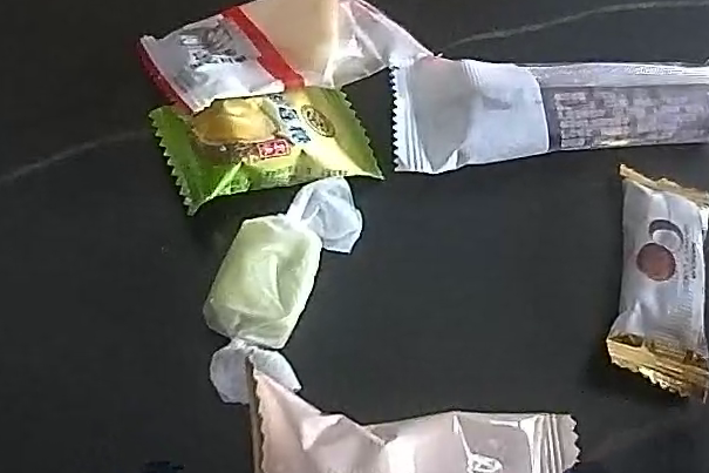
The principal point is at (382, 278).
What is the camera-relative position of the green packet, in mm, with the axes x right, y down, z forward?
-17, -32, 149
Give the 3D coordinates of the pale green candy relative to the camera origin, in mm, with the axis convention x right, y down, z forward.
-21, -2, 135
